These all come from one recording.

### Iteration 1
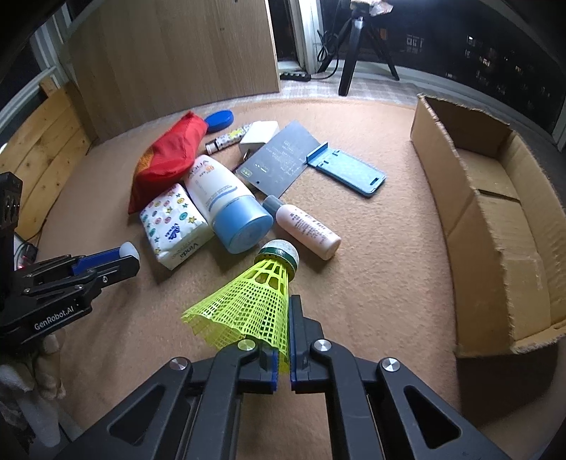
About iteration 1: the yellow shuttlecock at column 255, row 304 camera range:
3.9 inches
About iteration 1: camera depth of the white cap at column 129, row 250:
6.4 inches

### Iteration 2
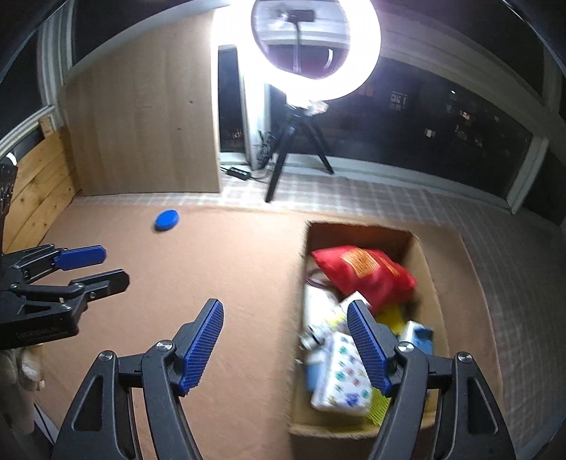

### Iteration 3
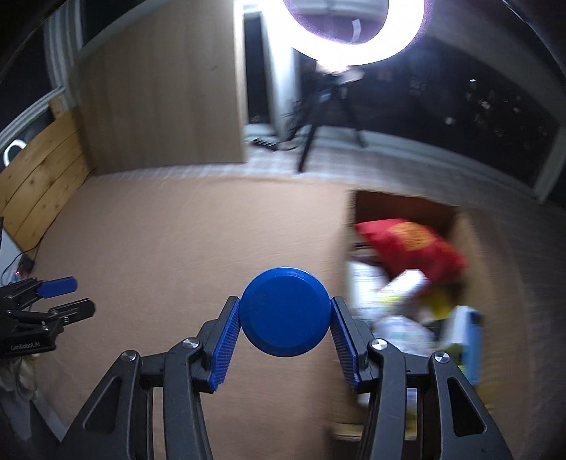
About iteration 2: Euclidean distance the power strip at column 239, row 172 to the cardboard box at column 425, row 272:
17.4 inches
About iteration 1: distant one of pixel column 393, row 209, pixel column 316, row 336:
Pixel column 393, row 209
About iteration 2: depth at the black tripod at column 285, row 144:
15.7 inches
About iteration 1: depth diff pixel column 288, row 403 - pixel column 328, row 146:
-4.8 inches
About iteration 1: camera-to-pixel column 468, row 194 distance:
4.4 inches
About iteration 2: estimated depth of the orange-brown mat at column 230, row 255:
13.4 inches
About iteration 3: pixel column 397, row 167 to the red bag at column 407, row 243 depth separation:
8.5 inches
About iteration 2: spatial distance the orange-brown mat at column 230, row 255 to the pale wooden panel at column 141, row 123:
14.8 inches
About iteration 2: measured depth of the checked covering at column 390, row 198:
18.0 inches
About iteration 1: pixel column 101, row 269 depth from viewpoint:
5.0 inches
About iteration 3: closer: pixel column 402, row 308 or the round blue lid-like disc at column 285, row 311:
The round blue lid-like disc at column 285, row 311
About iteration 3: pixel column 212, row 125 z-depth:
15.1 inches
